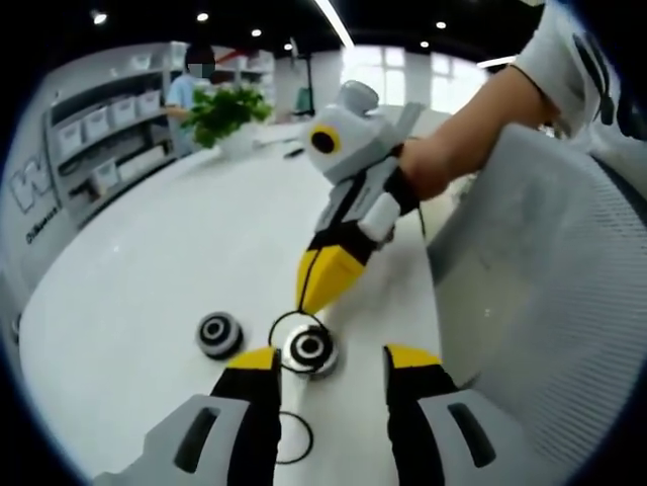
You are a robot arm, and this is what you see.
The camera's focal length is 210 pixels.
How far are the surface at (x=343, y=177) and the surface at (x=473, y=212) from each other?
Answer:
15.0 centimetres
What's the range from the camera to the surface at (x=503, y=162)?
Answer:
15.0 centimetres
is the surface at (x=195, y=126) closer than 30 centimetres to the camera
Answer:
Nope
